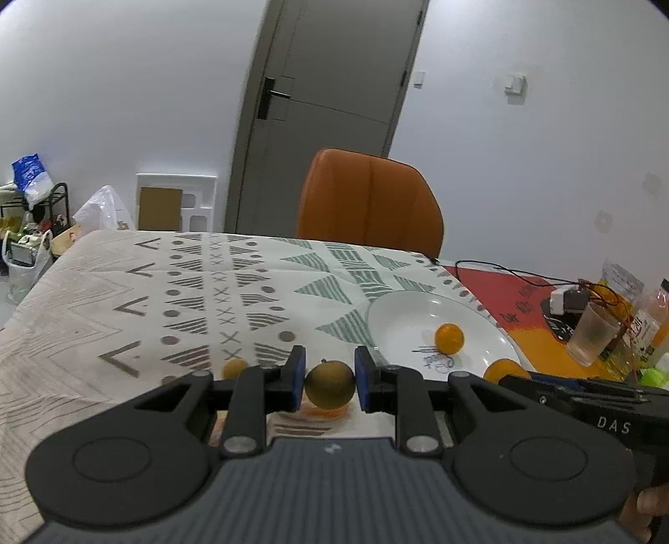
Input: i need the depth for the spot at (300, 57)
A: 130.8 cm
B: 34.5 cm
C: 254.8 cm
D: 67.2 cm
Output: A
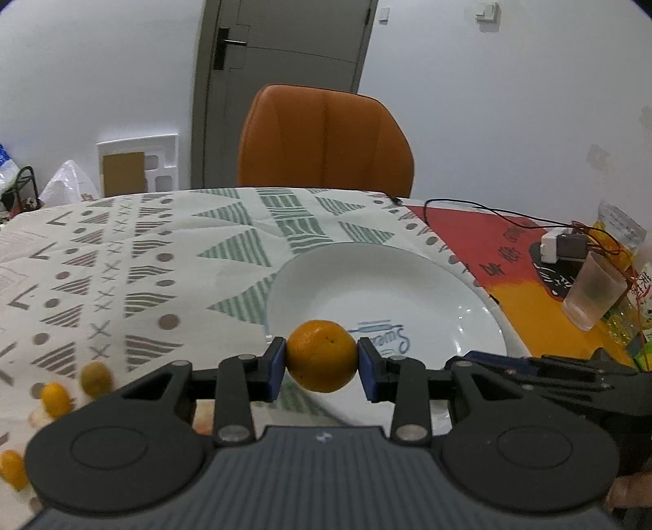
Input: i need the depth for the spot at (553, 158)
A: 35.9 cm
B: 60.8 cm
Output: B
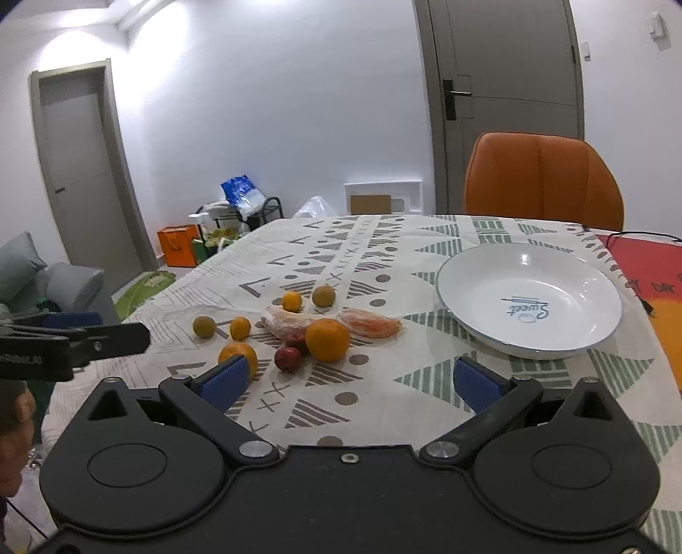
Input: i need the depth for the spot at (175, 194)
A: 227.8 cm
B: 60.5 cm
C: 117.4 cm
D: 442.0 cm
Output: A
